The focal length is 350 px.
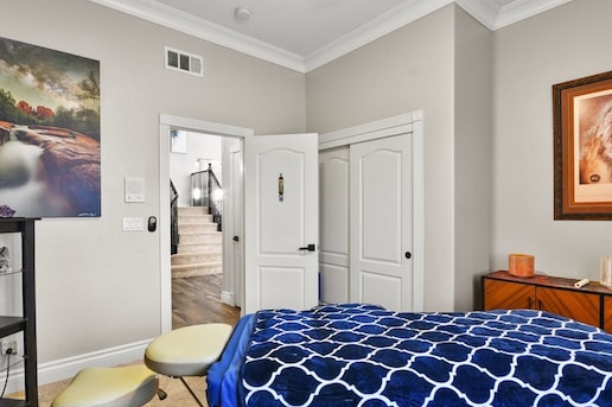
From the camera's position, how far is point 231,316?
4461 mm

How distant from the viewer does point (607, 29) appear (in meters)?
2.64

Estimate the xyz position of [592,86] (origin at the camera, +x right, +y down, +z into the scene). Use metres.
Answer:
(2.24, -0.91, 2.70)

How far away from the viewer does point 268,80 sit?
13.3 ft

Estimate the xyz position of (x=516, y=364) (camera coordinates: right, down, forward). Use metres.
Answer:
(0.78, 0.60, 1.27)

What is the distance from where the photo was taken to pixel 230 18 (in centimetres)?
340

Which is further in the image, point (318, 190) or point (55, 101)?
point (318, 190)

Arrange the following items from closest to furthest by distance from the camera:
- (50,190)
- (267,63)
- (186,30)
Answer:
1. (50,190)
2. (186,30)
3. (267,63)

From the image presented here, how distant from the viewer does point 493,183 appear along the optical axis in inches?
128

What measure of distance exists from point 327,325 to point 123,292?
218 cm

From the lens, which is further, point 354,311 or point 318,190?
point 318,190

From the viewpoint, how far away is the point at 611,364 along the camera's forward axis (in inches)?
50.2

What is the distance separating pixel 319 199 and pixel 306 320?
2.49 m

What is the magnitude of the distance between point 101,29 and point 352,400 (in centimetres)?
336

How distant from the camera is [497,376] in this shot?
4.07 feet

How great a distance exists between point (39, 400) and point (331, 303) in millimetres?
2678

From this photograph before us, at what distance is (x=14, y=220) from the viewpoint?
7.54 ft

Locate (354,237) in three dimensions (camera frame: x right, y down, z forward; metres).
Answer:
(0.51, 0.36, 3.68)

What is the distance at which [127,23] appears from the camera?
123 inches

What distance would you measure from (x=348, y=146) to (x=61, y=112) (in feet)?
8.51

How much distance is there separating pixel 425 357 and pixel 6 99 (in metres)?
3.17

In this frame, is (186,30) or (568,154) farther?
(186,30)

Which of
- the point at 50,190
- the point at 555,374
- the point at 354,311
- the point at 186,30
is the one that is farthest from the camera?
the point at 186,30
